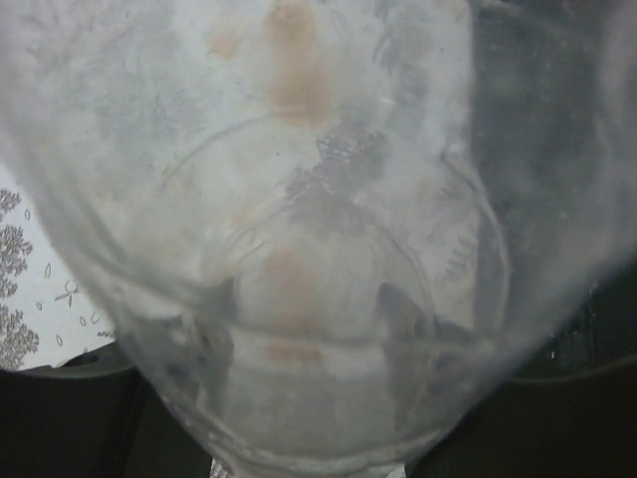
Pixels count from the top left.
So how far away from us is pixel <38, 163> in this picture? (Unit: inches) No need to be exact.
around 8 in
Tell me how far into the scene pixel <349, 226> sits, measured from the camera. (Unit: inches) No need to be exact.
around 9 in
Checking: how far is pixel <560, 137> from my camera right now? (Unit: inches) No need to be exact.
around 10 in
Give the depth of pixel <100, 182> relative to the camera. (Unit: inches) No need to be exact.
around 8 in
